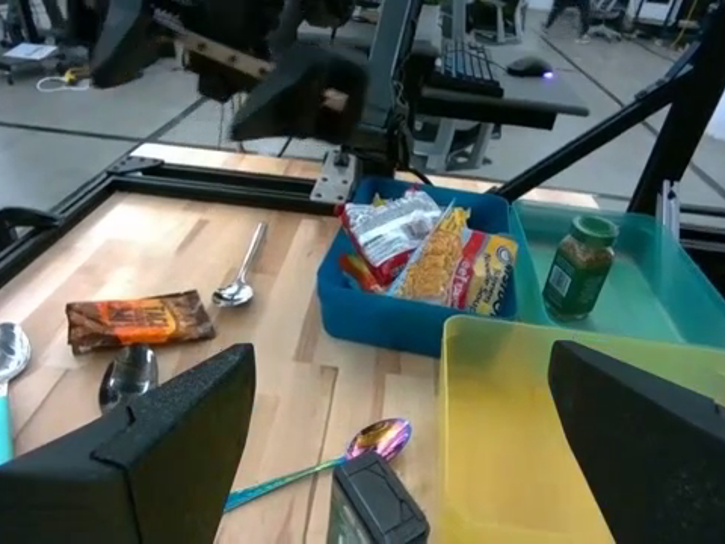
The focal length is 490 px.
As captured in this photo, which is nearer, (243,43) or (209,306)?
(243,43)

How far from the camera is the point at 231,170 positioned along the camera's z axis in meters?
0.74

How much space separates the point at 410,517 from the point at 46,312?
413mm

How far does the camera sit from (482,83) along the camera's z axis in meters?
1.03

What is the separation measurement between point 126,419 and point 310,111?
26.4 cm

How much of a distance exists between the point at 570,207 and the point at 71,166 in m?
2.92

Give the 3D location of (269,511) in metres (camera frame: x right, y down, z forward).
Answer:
(-0.064, 0.164, 0.332)

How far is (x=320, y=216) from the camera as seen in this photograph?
26.65 inches

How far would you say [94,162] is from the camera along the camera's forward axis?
2855 mm

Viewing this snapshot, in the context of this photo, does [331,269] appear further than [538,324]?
Yes

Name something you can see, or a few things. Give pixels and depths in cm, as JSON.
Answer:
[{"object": "green jar", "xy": [579, 268], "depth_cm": 49.5}]

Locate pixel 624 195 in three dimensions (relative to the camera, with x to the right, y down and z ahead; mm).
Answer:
(1475, -429, 2750)

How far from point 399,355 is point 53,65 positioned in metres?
4.91

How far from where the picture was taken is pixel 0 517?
41mm

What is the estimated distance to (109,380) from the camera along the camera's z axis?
1.265 ft

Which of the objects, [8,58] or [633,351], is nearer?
[633,351]

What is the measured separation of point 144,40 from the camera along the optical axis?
29.6 cm

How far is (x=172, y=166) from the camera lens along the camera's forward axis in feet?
2.39
